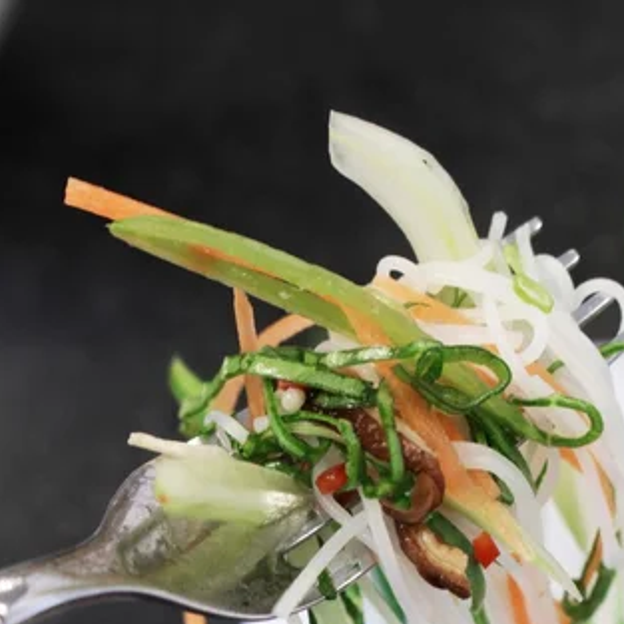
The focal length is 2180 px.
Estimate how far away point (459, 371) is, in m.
0.264
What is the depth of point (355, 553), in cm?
27.1
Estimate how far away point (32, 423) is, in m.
0.547
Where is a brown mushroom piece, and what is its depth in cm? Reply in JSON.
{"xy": [413, 463], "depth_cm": 26.1}
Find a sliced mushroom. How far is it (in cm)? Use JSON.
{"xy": [435, 559], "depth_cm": 26.8}
